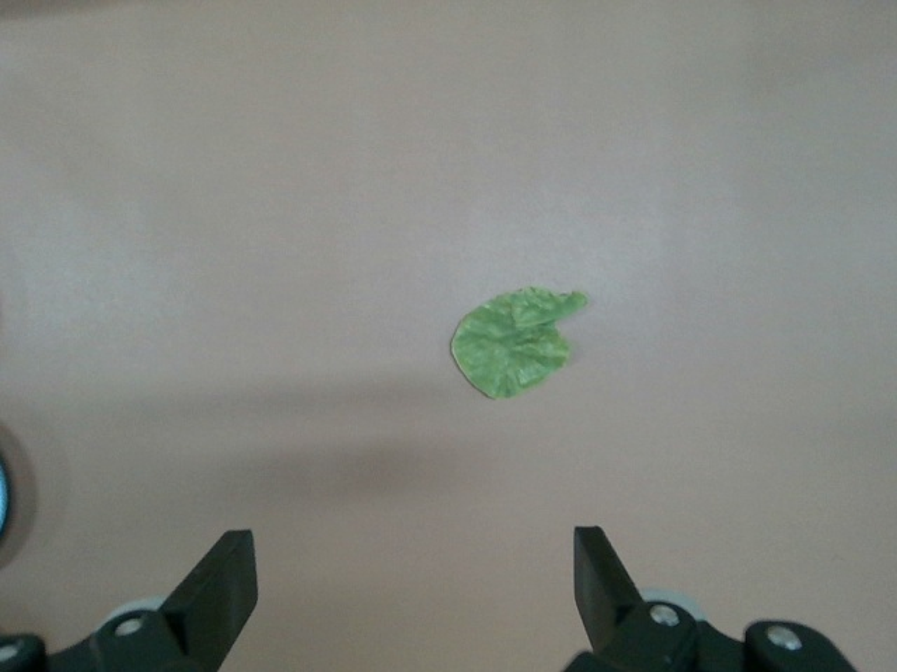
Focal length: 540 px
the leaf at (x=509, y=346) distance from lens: 559 millimeters
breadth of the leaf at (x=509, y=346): 95 millimeters
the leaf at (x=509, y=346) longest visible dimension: 148 millimeters
